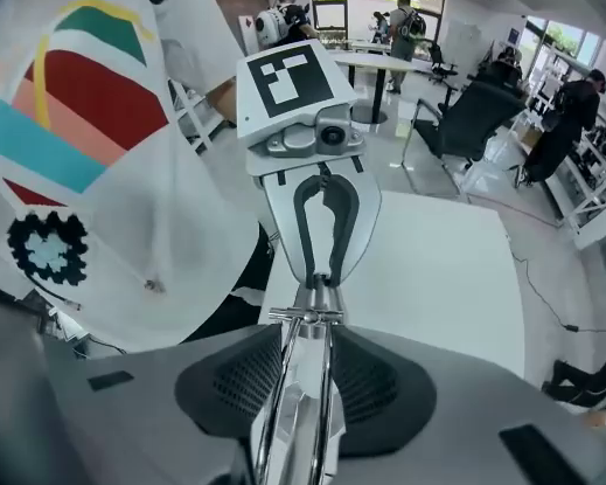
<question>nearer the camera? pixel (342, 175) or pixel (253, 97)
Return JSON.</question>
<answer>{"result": "pixel (253, 97)"}</answer>
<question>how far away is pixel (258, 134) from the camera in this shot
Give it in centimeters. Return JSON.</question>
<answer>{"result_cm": 12.3}</answer>
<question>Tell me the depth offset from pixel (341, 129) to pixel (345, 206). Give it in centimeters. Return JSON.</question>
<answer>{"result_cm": 4.9}</answer>
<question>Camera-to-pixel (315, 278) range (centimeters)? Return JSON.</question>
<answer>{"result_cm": 15.4}</answer>
